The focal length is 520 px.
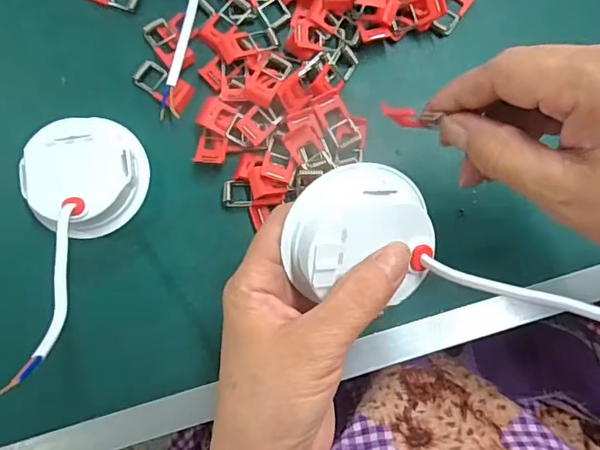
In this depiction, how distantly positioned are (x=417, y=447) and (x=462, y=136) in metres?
0.193

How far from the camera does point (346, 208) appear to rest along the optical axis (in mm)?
216

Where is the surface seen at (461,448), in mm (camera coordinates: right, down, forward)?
(95, 131, 302)

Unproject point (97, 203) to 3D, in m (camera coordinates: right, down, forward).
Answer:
(-0.114, -0.013, 0.297)

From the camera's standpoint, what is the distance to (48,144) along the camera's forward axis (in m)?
0.299

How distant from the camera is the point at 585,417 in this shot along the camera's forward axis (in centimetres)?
36.3

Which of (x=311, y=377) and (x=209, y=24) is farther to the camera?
(x=209, y=24)

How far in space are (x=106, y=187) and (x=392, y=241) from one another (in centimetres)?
16.8

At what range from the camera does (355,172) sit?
0.741 feet

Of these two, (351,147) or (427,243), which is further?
(351,147)

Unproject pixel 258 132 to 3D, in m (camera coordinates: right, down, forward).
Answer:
(-0.024, -0.056, 0.309)

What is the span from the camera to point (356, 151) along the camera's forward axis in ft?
1.026

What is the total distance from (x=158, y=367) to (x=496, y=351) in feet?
0.810

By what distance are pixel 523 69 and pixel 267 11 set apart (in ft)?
0.625

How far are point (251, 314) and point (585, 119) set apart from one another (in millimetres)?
152

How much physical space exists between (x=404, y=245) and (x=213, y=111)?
0.484 feet

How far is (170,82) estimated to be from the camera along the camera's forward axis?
0.311 metres

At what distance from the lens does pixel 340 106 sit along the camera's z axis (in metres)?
0.314

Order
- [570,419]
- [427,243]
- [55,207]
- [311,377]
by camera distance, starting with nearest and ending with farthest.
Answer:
1. [311,377]
2. [427,243]
3. [55,207]
4. [570,419]

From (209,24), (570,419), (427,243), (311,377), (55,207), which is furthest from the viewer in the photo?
(570,419)

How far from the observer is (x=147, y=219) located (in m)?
0.315

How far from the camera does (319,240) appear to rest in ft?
0.713
